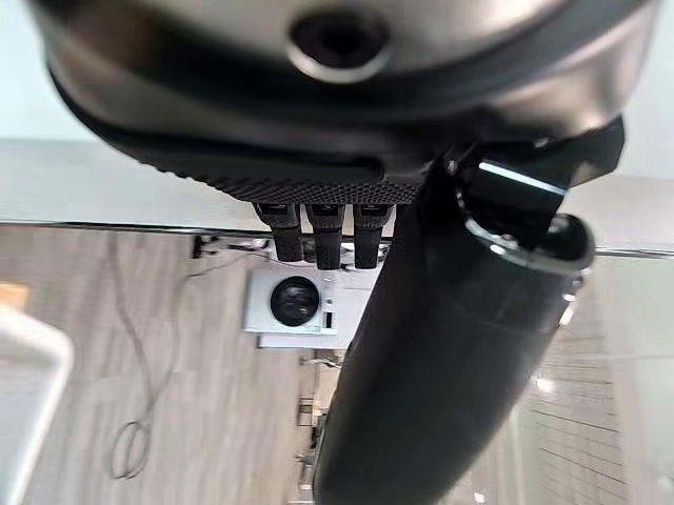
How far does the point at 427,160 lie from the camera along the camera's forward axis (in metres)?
0.06

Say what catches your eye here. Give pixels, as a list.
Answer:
- washing machine [292,301]

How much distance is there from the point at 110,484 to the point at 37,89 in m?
1.35

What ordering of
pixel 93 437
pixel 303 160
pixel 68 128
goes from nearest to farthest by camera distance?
pixel 303 160 → pixel 68 128 → pixel 93 437

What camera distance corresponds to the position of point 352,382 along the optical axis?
75 mm

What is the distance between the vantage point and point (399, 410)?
69 millimetres

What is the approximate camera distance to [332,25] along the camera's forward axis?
0.135 ft

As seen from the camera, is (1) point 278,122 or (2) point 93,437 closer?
(1) point 278,122

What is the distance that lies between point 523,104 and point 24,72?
17.0 cm

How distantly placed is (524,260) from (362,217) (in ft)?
0.27

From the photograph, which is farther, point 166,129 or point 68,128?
point 68,128

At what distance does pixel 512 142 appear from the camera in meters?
0.05

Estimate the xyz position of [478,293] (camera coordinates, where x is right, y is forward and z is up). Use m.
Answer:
(0.021, 0.054, -0.005)

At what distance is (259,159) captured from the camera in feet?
0.21

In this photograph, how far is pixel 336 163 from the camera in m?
0.07

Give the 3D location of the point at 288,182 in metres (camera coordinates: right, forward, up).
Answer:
(-0.016, 0.078, 0.020)

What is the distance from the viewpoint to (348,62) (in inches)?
1.80
